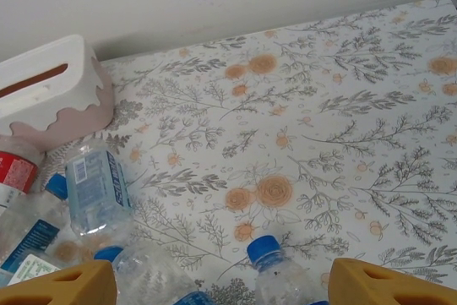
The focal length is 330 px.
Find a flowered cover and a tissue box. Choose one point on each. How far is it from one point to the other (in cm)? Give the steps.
Flowered cover: pixel (333, 136), depth ≈ 38.4 cm
Tissue box: pixel (47, 96), depth ≈ 42.1 cm
Offset across the image ≈ 35.4 cm
Depth offset = 42.1 - 38.4 = 3.7 cm
Total distance = sqrt(offset across the image^2 + depth offset^2) = sqrt(35.4^2 + 3.7^2) = 35.6 cm
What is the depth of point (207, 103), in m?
0.462
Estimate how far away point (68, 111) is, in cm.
44.0
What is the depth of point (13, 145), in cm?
43.2
